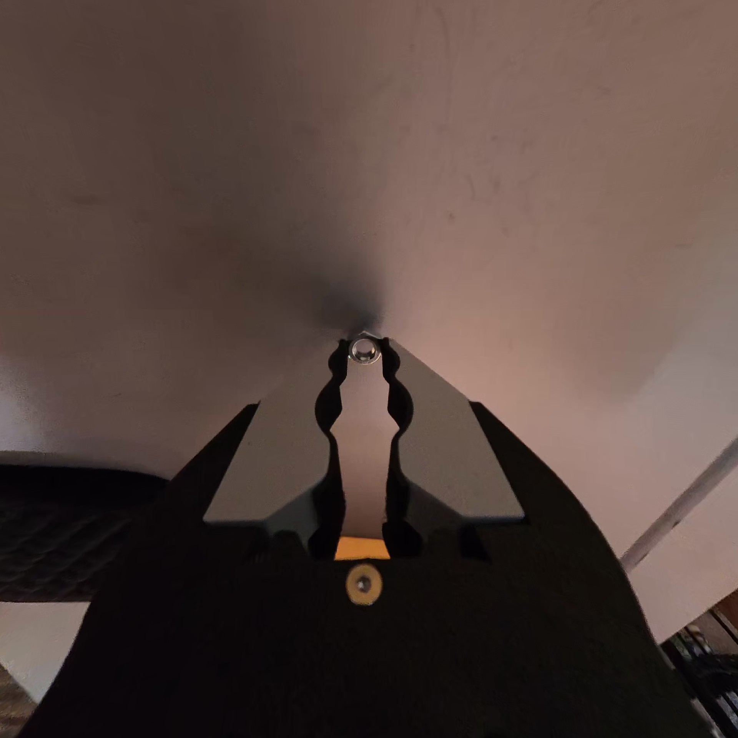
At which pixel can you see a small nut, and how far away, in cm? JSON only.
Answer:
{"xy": [363, 353], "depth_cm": 15.3}

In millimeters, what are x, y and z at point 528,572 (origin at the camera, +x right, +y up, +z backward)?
(28, -36, -55)

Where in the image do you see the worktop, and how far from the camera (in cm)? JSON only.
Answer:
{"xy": [519, 200], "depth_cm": 13.6}

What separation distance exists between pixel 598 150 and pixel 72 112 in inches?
8.01

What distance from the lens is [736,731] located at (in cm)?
106.2

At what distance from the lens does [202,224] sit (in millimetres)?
133

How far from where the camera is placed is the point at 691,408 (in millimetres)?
205

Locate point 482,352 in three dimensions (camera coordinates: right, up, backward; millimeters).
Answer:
(64, 9, -174)

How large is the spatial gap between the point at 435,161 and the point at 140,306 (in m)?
0.149

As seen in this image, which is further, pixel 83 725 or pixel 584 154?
pixel 584 154

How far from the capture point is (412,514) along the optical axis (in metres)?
0.072

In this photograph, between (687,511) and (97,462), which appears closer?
(97,462)

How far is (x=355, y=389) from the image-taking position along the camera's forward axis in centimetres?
18.0

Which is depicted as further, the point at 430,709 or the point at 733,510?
the point at 733,510

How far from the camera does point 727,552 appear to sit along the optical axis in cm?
30.1

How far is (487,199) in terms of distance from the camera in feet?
0.444

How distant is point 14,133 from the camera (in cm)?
11.4

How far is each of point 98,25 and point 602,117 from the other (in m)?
0.183

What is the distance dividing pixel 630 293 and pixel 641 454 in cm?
13.3
